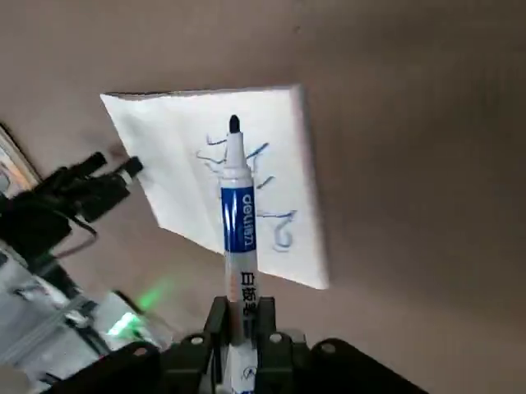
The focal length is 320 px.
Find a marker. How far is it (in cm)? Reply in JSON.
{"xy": [238, 205], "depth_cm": 12.9}
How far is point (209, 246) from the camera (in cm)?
42.7
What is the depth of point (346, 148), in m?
0.237
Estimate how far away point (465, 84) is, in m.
0.172
